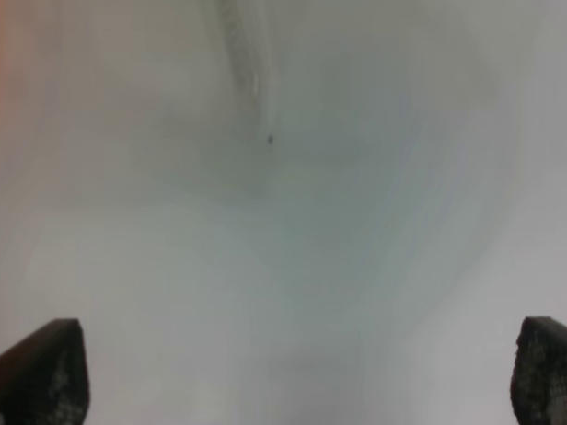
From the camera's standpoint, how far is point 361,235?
0.322 meters

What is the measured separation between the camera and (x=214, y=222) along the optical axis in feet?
1.066

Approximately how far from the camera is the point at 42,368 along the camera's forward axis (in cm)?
9.7

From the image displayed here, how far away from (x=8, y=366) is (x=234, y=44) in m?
0.258

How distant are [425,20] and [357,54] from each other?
0.137ft

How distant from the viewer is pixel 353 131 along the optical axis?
0.319 m

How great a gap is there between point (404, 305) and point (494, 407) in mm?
79

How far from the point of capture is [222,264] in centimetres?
32.6

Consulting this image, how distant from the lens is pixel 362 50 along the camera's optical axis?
317 millimetres

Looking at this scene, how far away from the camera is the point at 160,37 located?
1.052 ft

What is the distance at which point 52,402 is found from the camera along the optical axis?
0.102 m

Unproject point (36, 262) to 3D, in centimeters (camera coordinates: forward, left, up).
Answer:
(33.0, 14.6, -3.0)

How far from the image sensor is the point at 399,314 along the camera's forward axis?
12.75 inches

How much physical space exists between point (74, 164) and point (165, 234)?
2.64 inches

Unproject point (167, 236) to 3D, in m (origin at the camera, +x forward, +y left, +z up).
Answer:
(0.326, 0.068, -0.014)

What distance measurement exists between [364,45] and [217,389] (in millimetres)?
218

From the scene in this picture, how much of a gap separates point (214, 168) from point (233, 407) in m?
0.142

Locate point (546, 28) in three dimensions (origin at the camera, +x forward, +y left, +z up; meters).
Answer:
(0.313, -0.146, 0.102)
